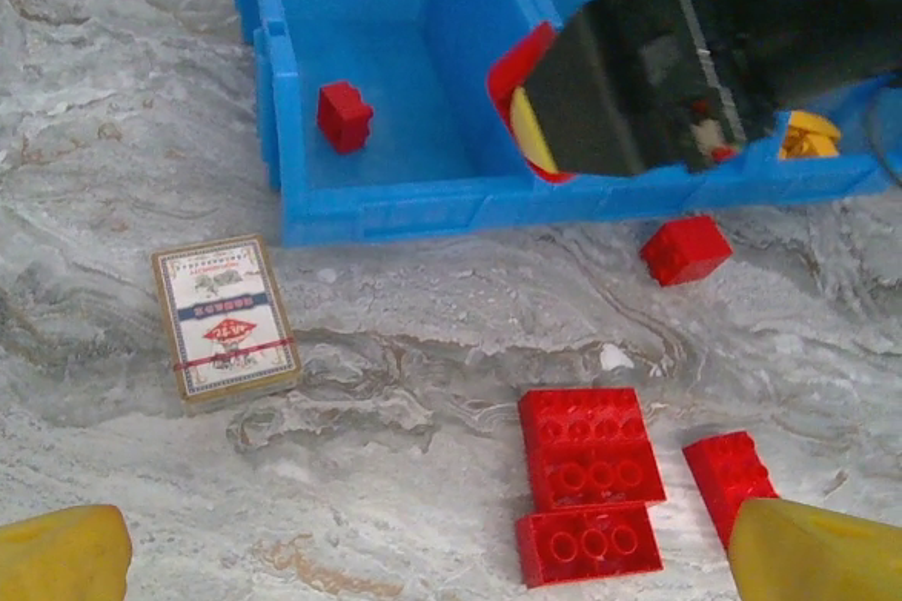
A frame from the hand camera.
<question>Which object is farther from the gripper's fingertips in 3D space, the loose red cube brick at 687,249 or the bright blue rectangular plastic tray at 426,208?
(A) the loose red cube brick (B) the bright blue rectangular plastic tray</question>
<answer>(A)</answer>
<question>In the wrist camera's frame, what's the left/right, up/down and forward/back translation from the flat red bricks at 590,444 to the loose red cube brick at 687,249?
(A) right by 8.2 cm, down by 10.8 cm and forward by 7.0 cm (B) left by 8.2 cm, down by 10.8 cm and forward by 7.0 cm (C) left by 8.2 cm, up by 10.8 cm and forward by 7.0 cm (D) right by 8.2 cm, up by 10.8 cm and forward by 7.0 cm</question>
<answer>(D)</answer>
